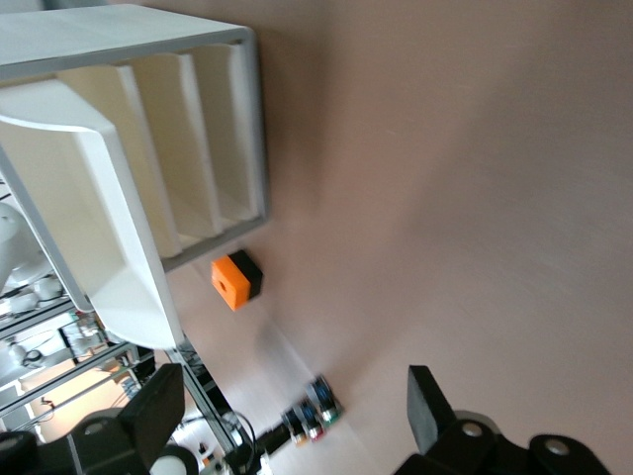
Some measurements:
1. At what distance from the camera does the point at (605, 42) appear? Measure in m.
Measured from the camera, the point at (605, 42) is 0.225 m away.
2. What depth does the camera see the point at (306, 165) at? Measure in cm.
The z-distance from the camera to the point at (306, 165) is 48.6 cm.
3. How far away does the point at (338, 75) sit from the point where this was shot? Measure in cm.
The point at (338, 75) has a depth from the camera of 38.7 cm.
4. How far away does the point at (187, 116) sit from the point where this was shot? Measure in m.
The depth of the point at (187, 116) is 0.447 m.
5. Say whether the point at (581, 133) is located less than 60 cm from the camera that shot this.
Yep.
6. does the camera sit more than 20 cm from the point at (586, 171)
Yep.
